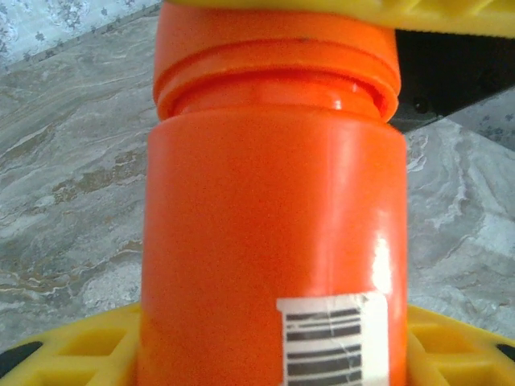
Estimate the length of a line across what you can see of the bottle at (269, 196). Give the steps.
Actual size ≈ 4.7 cm
Endpoints: (147, 194), (406, 199)
Size in pixels = √((406 - 147)² + (199 - 194)²) = 259 px
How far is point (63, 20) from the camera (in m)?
0.460
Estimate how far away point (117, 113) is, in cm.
40.5
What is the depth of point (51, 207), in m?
0.313
